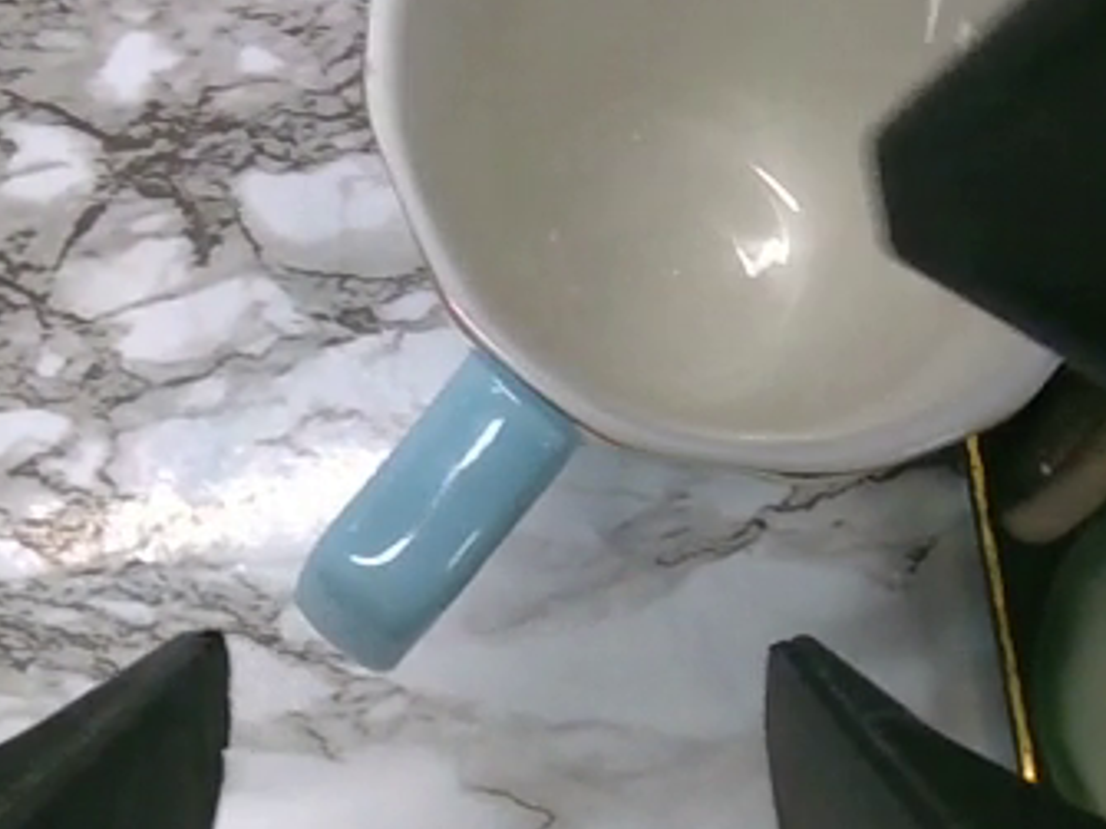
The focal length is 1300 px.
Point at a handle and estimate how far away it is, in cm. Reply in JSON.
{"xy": [486, 450], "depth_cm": 15.8}
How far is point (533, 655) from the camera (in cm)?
24.0
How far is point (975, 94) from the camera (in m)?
0.083
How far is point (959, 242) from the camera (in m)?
0.092
